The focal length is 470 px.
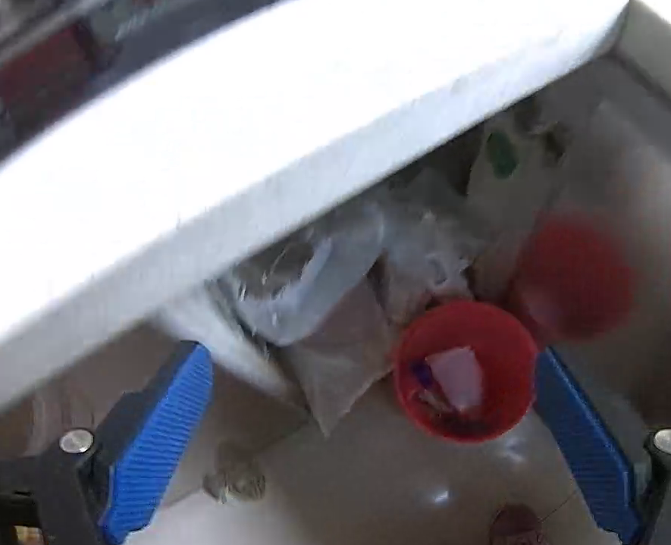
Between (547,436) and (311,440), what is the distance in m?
0.466

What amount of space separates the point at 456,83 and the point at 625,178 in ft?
0.762

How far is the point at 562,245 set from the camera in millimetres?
483

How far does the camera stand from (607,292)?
1.460 feet

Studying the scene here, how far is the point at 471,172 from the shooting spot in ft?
1.892

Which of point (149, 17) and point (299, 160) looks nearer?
point (299, 160)

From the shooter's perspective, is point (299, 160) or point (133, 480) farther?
point (299, 160)

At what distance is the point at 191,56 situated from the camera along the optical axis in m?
0.205

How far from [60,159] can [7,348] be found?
3.61 inches

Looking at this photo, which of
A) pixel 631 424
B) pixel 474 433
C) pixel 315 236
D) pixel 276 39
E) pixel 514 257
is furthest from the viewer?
pixel 474 433

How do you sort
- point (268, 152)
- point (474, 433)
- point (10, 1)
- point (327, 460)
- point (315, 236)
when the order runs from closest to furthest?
point (268, 152) → point (10, 1) → point (315, 236) → point (474, 433) → point (327, 460)

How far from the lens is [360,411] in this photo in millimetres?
891

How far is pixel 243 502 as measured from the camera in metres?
0.845

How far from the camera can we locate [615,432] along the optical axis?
0.072m

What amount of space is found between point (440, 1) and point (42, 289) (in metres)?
0.234

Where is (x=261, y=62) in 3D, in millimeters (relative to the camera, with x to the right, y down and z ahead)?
(-36, -97, 198)

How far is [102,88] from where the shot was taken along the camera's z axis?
20.3cm

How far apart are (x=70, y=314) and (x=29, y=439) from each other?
0.745m

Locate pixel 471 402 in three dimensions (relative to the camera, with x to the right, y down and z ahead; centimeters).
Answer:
(24.8, 24.6, 81.1)

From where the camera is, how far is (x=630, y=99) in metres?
0.264

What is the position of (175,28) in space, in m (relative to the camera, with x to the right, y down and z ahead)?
(-0.089, -0.128, 0.212)

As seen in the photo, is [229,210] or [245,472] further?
[245,472]

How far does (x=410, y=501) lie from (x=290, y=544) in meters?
0.253
